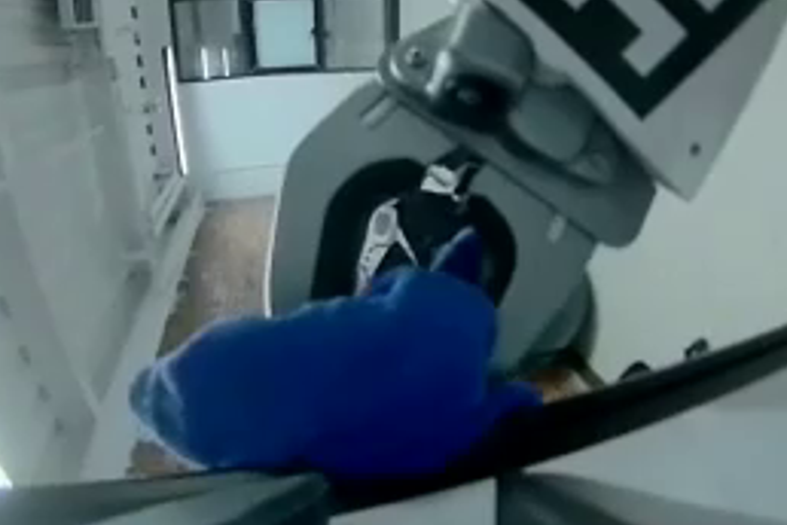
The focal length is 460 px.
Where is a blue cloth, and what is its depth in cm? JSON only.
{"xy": [376, 383], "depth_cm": 11.3}
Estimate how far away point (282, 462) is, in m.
0.11
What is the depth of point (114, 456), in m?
2.10
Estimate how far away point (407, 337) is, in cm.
11.6
